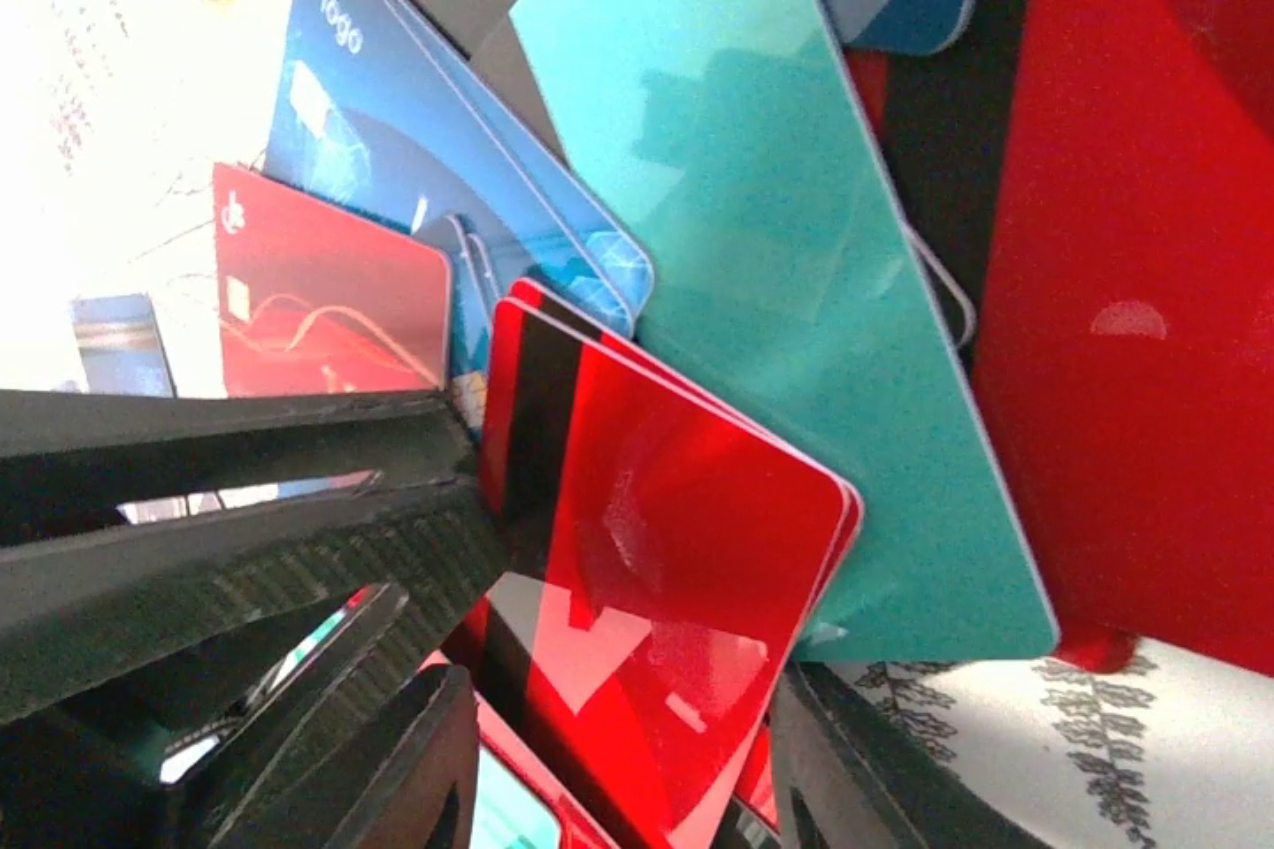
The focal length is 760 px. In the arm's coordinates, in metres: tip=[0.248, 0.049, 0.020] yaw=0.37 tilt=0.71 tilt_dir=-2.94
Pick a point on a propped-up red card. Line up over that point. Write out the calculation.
Propped-up red card: pixel (685, 520)
Where the gripper would land: (664, 678)
Gap right in the picture ~ 0.003 m
Gap up in the picture ~ 0.024 m
Picture right, in the arm's axes = (cos(yaw), sin(yaw)) = (cos(0.37), sin(0.37)) = (0.932, 0.362)
Picture up, in the arm's axes = (-sin(yaw), cos(yaw)) = (-0.362, 0.932)
Move = gap right * picture right + gap up * picture up = 0.003 * (0.932, 0.362) + 0.024 * (-0.362, 0.932) = (-0.006, 0.023) m
Goal = tip + move = (0.248, 0.049) + (-0.006, 0.023) = (0.242, 0.072) m
Distance to move = sqrt((-0.006)**2 + 0.023**2) = 0.024 m
Already lined up (within 0.02 m)? 0.024 >= 0.02, so no
